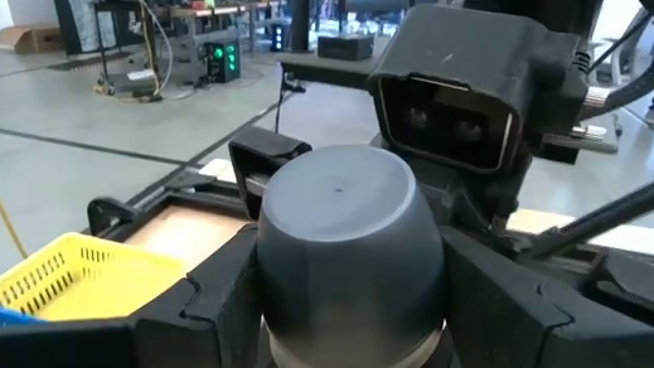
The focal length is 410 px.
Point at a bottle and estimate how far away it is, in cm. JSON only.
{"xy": [338, 256], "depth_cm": 7.3}
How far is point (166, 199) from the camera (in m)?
0.610
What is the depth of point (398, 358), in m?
0.080
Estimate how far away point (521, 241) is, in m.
0.507
